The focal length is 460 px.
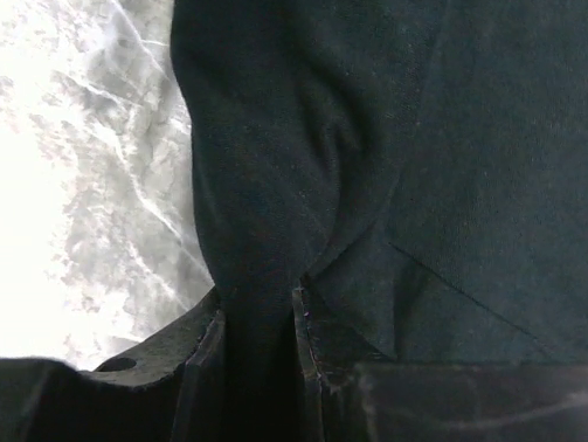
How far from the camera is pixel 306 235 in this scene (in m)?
0.135

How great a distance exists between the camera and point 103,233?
16.5 centimetres

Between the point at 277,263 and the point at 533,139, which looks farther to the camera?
the point at 533,139

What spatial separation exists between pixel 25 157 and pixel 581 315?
0.205m

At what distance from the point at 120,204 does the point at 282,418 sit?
9.5cm

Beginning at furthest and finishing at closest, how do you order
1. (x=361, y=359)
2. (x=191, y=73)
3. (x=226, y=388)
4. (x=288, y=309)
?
(x=191, y=73)
(x=288, y=309)
(x=226, y=388)
(x=361, y=359)

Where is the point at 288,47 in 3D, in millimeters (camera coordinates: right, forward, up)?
(-2, 144, 54)

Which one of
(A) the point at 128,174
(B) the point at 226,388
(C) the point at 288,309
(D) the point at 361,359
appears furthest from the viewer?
(A) the point at 128,174

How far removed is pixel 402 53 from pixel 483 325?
0.095m

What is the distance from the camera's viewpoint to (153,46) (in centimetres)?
16.1

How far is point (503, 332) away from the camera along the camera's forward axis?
0.524ft

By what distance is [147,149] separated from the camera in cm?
16.3

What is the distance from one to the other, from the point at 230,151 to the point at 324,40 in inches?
1.79

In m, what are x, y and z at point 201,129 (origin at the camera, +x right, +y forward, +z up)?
(-0.028, 0.139, 0.028)

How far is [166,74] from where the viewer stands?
0.530 ft

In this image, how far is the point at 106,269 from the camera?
0.165m

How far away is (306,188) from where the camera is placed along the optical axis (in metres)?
0.139

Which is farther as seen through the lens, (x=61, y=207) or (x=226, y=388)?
(x=61, y=207)

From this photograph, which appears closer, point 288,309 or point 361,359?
point 361,359

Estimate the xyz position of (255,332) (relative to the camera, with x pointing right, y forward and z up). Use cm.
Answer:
(-1.0, 11.9, -2.9)

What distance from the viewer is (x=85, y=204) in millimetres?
164

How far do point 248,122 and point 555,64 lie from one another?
0.104m

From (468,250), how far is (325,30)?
8.6 centimetres
